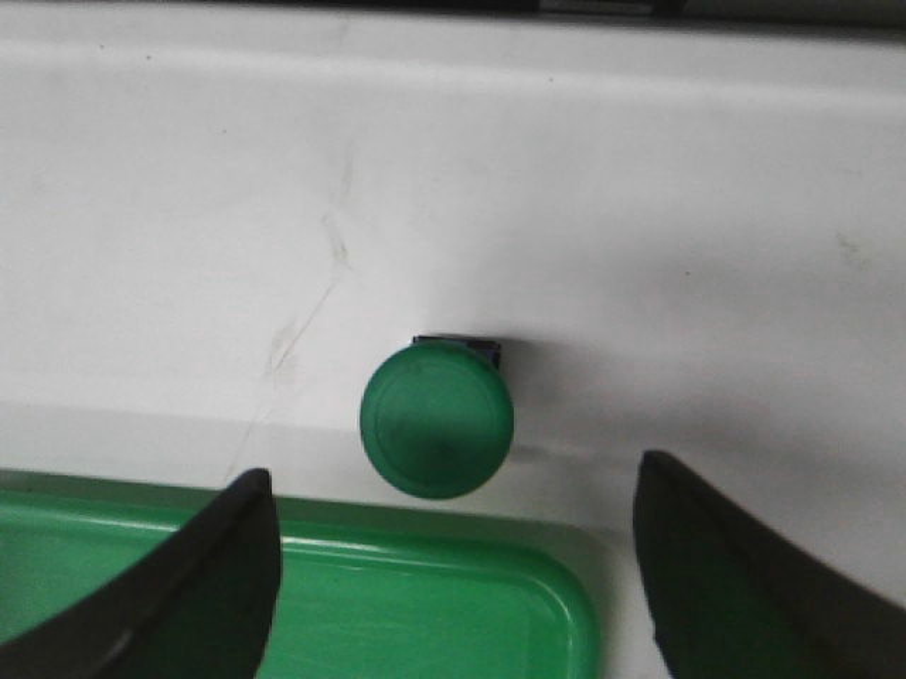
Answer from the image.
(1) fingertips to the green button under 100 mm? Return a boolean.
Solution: true
